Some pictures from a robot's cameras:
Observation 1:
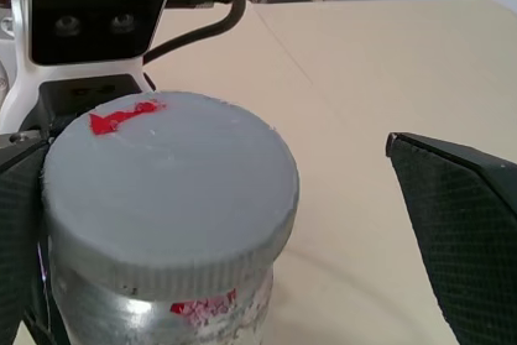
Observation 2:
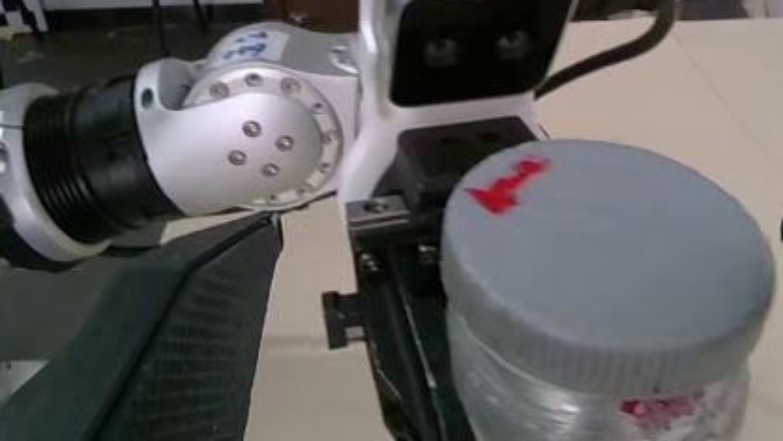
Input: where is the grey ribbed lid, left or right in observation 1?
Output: left
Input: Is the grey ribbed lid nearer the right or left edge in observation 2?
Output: right
